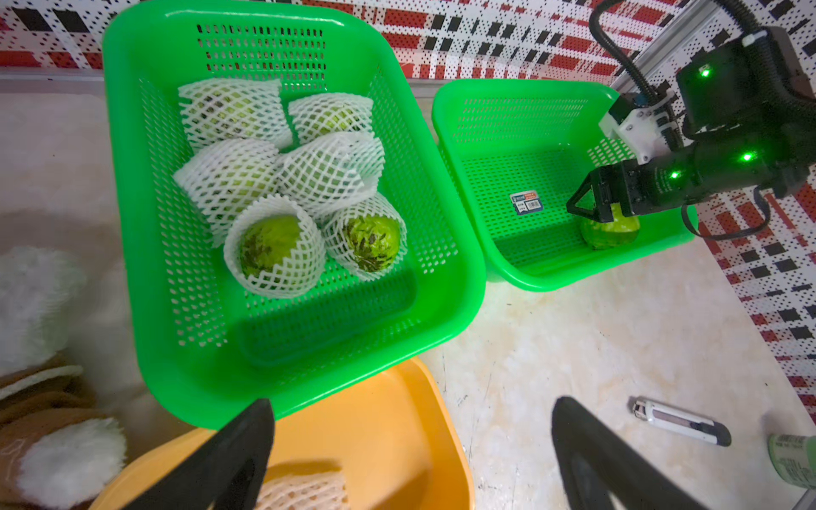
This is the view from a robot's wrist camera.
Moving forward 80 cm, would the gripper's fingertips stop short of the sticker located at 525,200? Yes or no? no
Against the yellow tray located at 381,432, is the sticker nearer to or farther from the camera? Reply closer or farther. farther
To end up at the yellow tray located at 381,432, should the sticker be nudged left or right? left
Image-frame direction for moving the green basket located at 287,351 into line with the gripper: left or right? right
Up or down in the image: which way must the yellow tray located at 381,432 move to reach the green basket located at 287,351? up
